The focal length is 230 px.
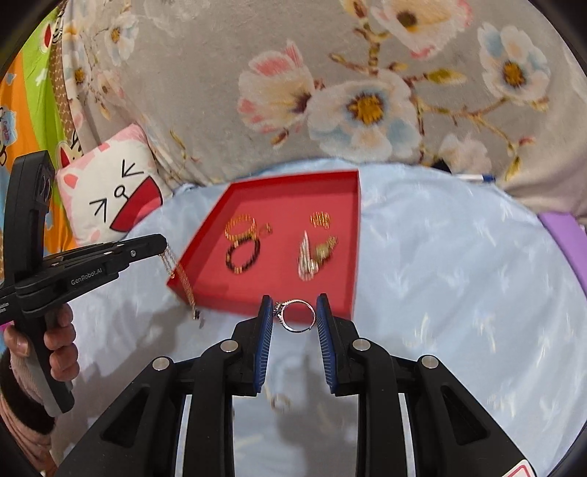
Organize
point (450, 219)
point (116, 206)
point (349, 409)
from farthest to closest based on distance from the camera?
1. point (116, 206)
2. point (450, 219)
3. point (349, 409)

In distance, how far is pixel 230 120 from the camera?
442 mm

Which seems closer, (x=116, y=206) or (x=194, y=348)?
(x=194, y=348)

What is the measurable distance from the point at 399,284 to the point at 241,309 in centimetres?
19.3

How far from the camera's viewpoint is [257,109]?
408mm

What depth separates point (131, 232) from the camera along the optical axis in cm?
52.4

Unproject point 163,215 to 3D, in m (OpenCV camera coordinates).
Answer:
(-0.349, -0.081, 0.523)

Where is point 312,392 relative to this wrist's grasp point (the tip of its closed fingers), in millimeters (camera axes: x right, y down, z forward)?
(15, 104, 58)

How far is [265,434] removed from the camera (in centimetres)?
15.8

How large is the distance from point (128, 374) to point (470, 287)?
473 mm

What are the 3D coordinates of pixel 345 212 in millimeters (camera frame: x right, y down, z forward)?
(79, -55, 353)

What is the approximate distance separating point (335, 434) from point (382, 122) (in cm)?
47.3

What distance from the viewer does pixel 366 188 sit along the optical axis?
15.17 inches

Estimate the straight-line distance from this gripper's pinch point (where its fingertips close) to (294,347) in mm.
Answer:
123

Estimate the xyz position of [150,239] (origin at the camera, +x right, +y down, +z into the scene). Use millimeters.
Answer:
(-128, -7, 172)

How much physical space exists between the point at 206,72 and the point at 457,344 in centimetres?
61.2

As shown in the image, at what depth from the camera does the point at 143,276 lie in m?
0.375

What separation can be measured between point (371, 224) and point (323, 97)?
9.99 inches

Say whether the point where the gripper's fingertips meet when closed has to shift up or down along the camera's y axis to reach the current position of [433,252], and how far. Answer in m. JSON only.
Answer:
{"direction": "up", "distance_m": 0.028}

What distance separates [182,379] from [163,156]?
719 mm

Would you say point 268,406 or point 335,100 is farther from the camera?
point 335,100

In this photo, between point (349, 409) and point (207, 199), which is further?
point (207, 199)

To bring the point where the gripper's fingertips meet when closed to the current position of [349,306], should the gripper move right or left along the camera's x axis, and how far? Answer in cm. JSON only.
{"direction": "right", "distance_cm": 4.8}

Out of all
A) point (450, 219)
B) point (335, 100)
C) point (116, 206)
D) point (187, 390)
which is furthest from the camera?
point (116, 206)

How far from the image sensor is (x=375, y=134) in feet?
1.272

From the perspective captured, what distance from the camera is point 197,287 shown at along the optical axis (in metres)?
0.322

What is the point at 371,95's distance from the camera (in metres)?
0.321
